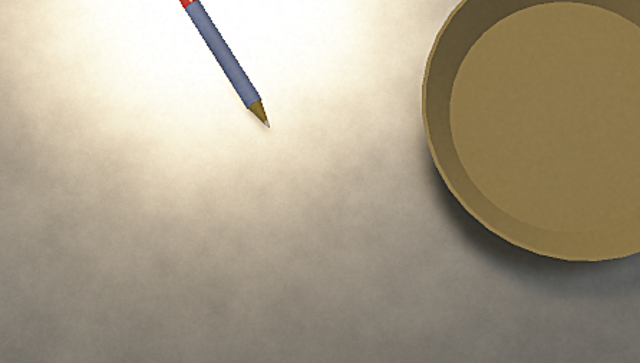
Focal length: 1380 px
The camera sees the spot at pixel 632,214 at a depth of 1089 millimeters.
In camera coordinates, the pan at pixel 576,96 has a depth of 1104 millimeters.
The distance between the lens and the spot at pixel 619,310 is 1080 millimeters.
